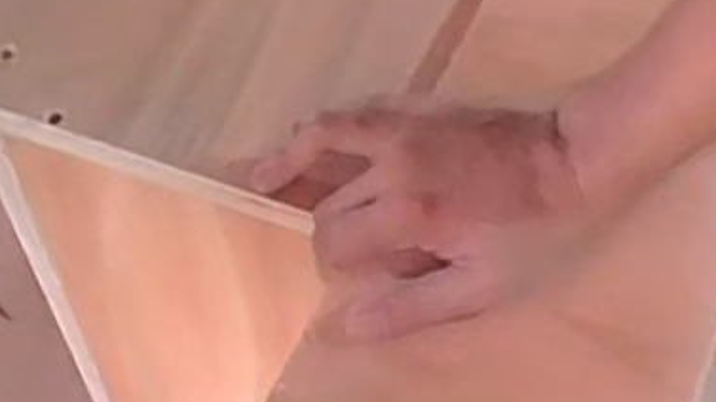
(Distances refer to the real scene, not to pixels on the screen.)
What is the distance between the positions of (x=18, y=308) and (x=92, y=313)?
50.5 centimetres

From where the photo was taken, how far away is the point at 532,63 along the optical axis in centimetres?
57.4

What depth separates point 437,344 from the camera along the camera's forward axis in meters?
0.499

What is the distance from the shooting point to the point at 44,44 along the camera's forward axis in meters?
1.325

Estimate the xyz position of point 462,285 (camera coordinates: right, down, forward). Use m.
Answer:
(0.044, 0.036, 0.489)

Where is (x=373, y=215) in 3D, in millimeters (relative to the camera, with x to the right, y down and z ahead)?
(7, 6, 510)

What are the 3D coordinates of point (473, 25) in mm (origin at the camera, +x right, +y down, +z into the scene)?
(59, -90, 593)

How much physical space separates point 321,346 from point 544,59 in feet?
0.614

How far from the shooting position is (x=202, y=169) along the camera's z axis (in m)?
0.564

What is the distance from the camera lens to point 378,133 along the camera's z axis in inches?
20.74

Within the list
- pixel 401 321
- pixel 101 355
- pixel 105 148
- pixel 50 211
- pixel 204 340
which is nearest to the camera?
pixel 401 321

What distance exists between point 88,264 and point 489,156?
300mm

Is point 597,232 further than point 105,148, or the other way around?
point 105,148

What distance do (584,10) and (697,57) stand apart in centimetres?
18.1

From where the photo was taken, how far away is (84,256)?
691 mm

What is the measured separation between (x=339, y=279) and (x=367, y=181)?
0.152ft

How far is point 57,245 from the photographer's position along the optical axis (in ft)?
2.277

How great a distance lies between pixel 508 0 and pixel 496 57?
0.120 ft

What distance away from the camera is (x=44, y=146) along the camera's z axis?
59.4cm

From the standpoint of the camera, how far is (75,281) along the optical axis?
73.1 cm

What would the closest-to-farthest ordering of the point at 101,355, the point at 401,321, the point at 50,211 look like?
1. the point at 401,321
2. the point at 50,211
3. the point at 101,355

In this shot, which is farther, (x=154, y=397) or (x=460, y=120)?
(x=154, y=397)

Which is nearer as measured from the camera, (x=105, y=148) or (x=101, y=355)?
(x=105, y=148)
